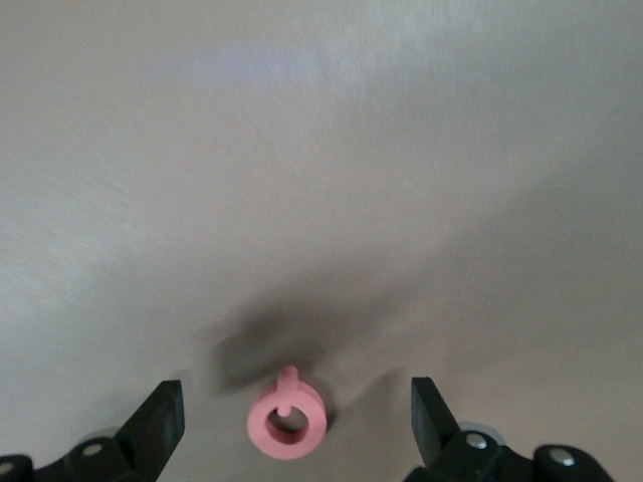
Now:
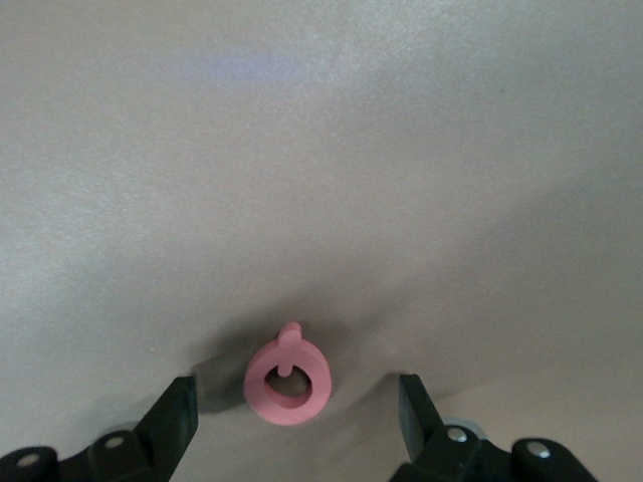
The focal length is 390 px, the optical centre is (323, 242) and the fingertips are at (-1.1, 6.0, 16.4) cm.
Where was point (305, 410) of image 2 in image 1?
[304, 445]
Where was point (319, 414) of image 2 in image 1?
[318, 447]
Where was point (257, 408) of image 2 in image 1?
[259, 444]
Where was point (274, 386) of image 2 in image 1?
[274, 423]
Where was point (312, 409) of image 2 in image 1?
[311, 444]
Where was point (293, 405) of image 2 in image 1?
[293, 440]
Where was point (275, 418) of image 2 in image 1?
[276, 453]
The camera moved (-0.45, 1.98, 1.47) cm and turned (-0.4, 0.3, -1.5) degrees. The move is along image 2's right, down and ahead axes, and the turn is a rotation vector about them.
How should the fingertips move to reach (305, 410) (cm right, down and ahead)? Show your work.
In image 1: (304, 445)
Lens distortion: small
With the camera's turn undone = (304, 445) rotated by (0.4, -0.3, 1.5) degrees = (297, 441)
Parallax in y = 441 - 410 = 31 px
Pixels from centre = 441 - 242 = 199 px
Depth = (focal length * move down - pixels from centre * move ahead) / parallax = (390 * 1.98 - 199 * 1.47) / 31 = (772.2 - 292.53) / 31 = 479.67 / 31 = 15.5 cm
Right of the camera = (x - centre x) * depth / focal length = (305 - 323) * 15.5 / 390 = -0.7 cm
Down from the camera = (y - centre y) * depth / focal length = (410 - 242) * 15.5 / 390 = 6.7 cm
From the fingertips = (right, down, depth) - fingertips = (-0.7, 6.7, 15.5) - (-1.1, 6.0, 16.4) = (0.4, 0.7, -0.9) cm
If I closed now, would that point be between the fingertips? yes
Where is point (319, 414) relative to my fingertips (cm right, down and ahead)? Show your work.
In image 1: (318, 447)
Lens distortion: small
With the camera's turn undone = (318, 447) rotated by (0.4, -0.3, 1.5) degrees = (311, 443)
Parallax in y = 443 - 414 = 29 px
Pixels from centre = 443 - 242 = 201 px
Depth = (focal length * move down - pixels from centre * move ahead) / parallax = (390 * 1.98 - 201 * 1.47) / 29 = (772.2 - 295.47) / 29 = 476.73 / 29 = 16.4 cm
Right of the camera = (x - centre x) * depth / focal length = (319 - 323) * 16.4 / 390 = -0.2 cm
Down from the camera = (y - centre y) * depth / focal length = (414 - 242) * 16.4 / 390 = 7.2 cm
From the fingertips = (right, down, depth) - fingertips = (-0.2, 7.2, 16.4) - (-1.1, 6.0, 16.4) = (0.9, 1.2, 0.0) cm
If I closed now, would that point be between the fingertips? maybe
